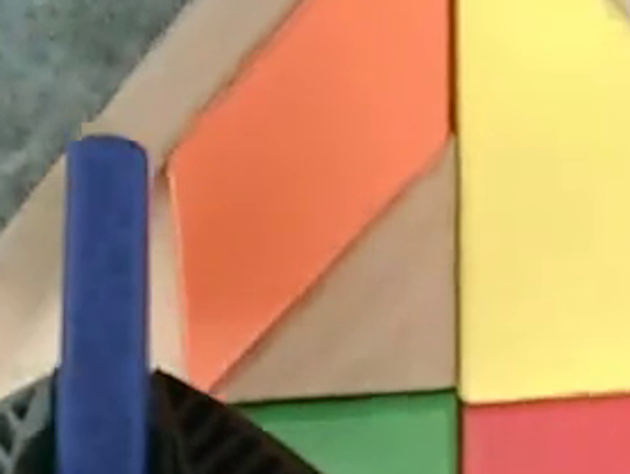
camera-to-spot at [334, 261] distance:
135 millimetres
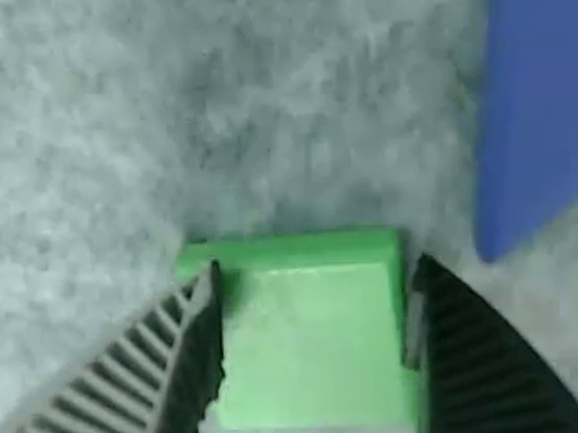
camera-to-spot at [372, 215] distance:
116 millimetres
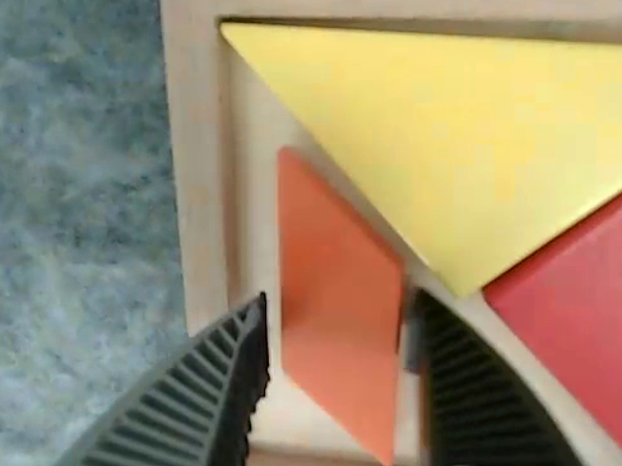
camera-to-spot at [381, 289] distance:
112 millimetres
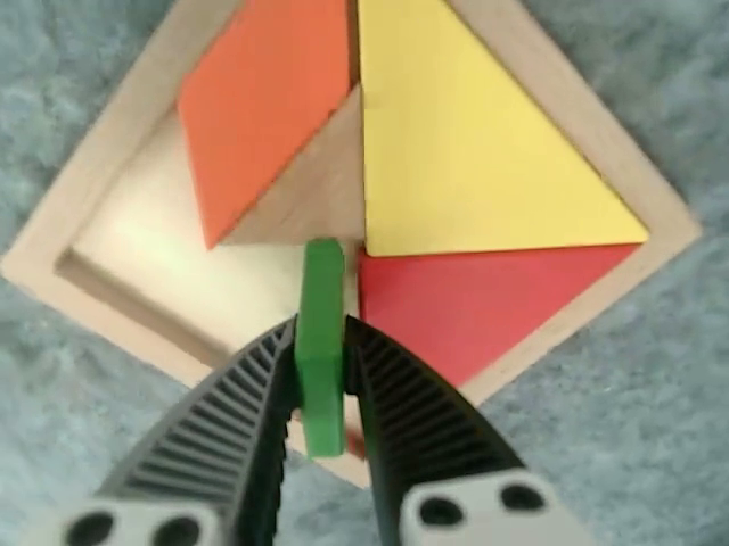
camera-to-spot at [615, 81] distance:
106 millimetres
